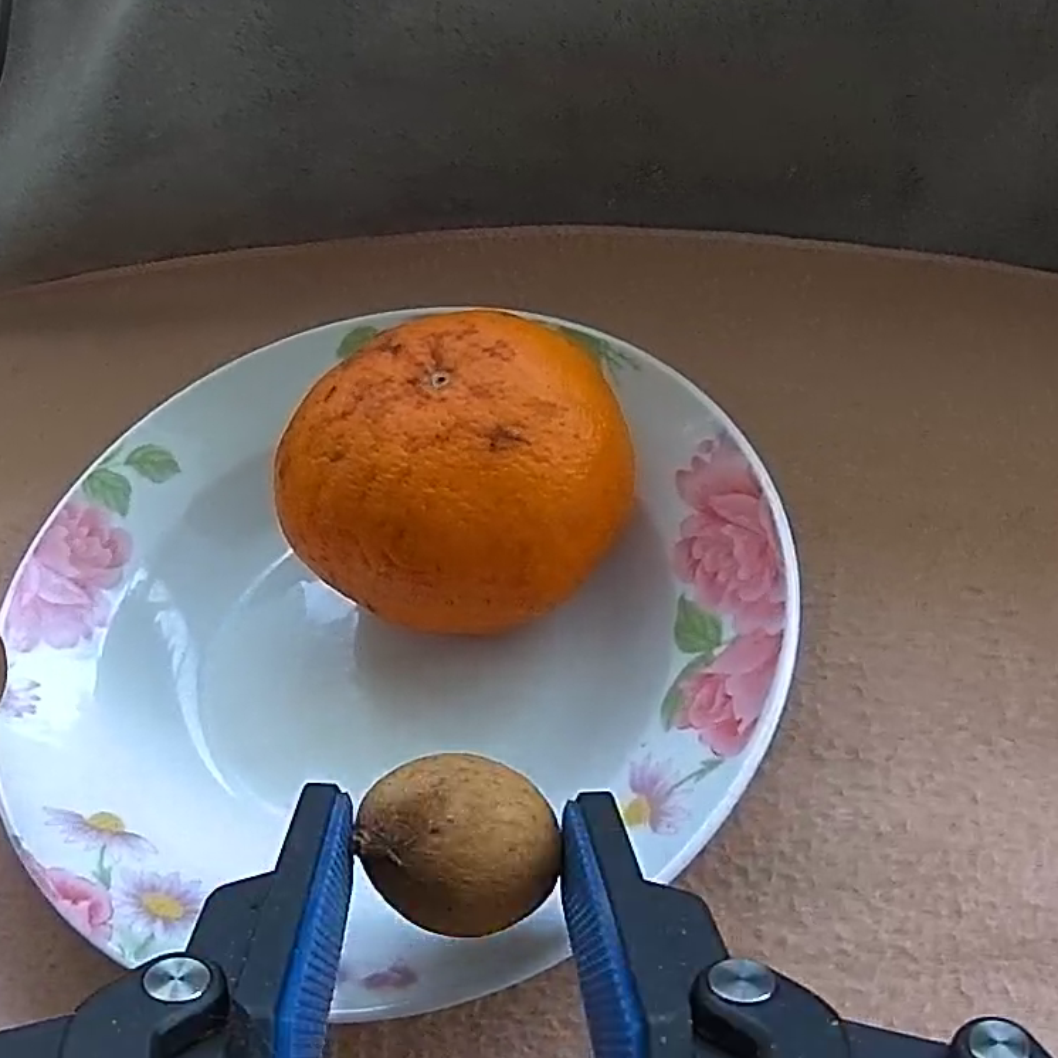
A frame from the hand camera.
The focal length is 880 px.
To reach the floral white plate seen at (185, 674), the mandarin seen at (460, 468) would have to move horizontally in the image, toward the left.
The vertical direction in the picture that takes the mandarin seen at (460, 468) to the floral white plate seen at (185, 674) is down.
